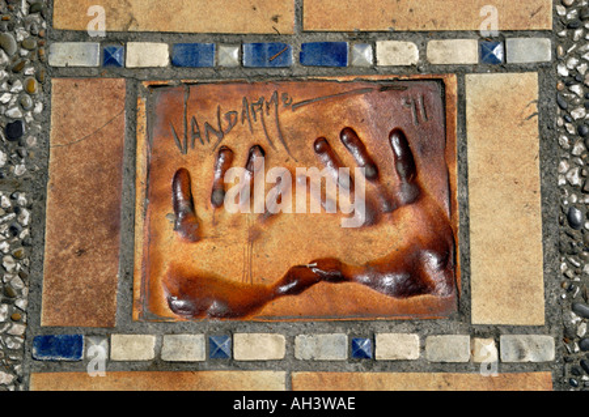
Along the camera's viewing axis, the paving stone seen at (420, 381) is 89.5 centimeters out.
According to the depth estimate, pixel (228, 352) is 90.0 centimeters from the camera.
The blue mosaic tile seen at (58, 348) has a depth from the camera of 90.1 centimeters.
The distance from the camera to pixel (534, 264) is 89.6 centimeters.
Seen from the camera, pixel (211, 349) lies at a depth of 90.0 centimeters.
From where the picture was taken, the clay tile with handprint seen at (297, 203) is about 91.1 centimeters away.
